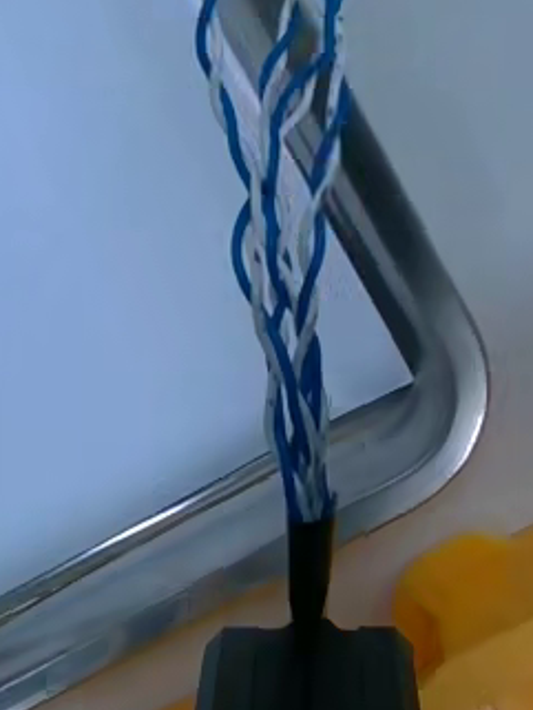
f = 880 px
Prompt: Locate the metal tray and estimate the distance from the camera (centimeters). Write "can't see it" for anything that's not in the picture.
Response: [401, 288], 25 cm

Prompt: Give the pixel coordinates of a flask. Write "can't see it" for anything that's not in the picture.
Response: can't see it

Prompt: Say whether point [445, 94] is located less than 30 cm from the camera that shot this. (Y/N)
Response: Y

